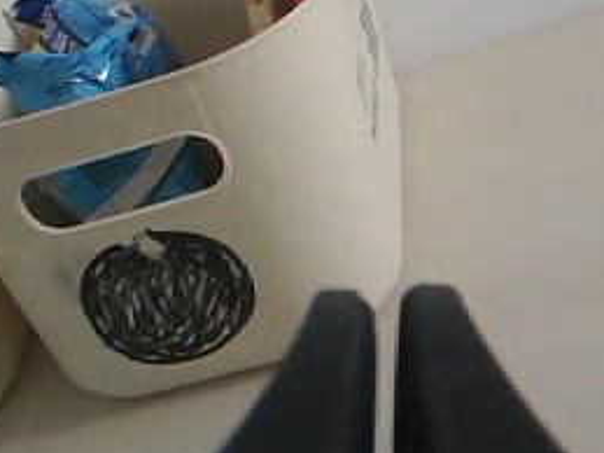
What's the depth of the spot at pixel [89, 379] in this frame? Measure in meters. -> Roughly 0.496 m
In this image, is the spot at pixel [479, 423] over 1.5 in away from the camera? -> Yes
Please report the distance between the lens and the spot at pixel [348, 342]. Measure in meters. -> Roughly 0.104 m
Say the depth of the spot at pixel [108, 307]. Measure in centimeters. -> Roughly 46.5 cm
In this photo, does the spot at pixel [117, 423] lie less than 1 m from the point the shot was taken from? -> Yes
